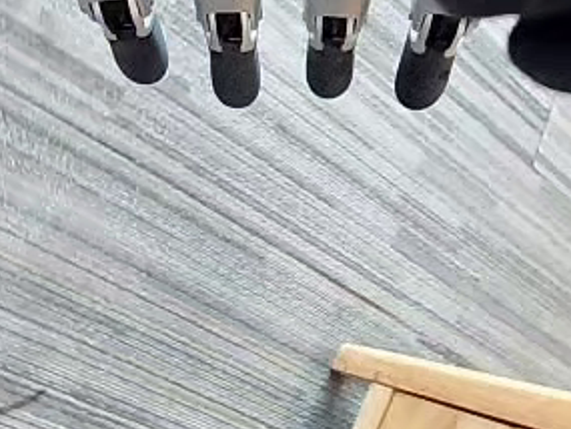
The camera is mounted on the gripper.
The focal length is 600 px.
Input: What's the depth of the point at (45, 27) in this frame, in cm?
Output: Roughly 55.8 cm.
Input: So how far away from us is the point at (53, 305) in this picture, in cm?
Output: Roughly 56.7 cm.
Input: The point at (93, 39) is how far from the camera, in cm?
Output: Roughly 57.6 cm.
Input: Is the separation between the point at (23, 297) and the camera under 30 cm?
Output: Nope.
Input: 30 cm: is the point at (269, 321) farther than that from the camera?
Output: Yep.
